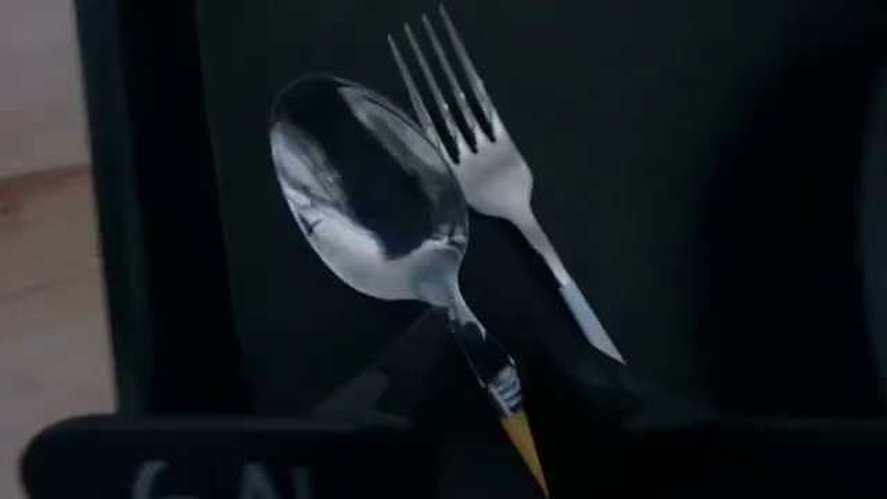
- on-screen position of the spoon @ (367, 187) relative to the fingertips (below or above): above
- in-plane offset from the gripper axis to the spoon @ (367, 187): 3.0 cm left, then 3.3 cm up
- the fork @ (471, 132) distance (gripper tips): 5.3 cm
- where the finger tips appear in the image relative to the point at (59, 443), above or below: above
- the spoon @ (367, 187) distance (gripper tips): 4.6 cm
